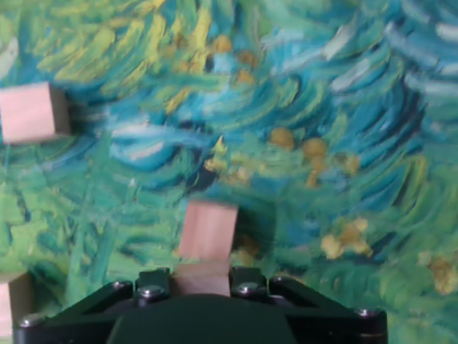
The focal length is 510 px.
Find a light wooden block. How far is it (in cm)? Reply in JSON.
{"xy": [209, 223], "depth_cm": 28.5}
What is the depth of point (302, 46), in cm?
30.8
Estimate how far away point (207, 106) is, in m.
0.31
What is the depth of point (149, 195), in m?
0.32
